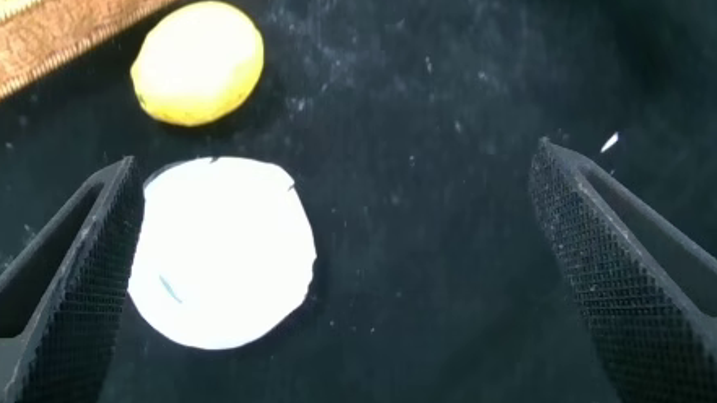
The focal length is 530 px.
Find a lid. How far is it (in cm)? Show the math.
Location: (225, 254)
Edges: (210, 348), (240, 157)
Size in the image = √((240 − 210)² + (348 − 157)²) = 193 px
Actual size ≈ 10.5 cm
Depth = focal length × actual size ÷ size in the image = 530 × 10.5 ÷ 193 = 28.8 cm
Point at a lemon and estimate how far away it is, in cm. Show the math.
Location: (199, 62)
Edges: (148, 114), (246, 16)
Size in the image = √((246 − 148)² + (114 − 16)²) = 139 px
Actual size ≈ 8.0 cm
Depth = focal length × actual size ÷ size in the image = 530 × 8.0 ÷ 139 = 30.5 cm
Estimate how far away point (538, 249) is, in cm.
34.5
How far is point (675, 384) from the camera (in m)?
0.074
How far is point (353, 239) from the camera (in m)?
0.324
